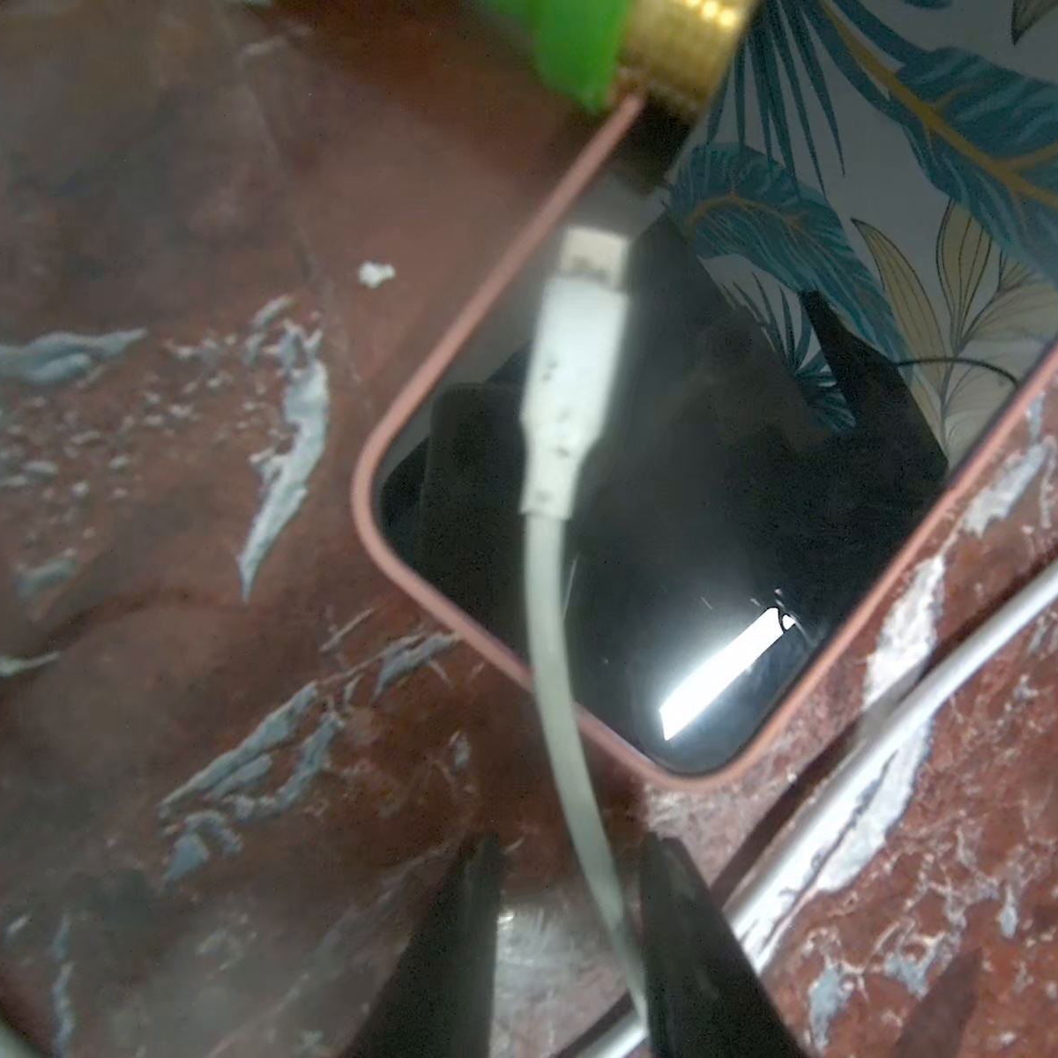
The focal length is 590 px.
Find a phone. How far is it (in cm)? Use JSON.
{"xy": [931, 174], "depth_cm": 9.0}
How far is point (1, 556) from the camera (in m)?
0.084
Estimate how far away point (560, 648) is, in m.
0.084
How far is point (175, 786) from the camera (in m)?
0.091
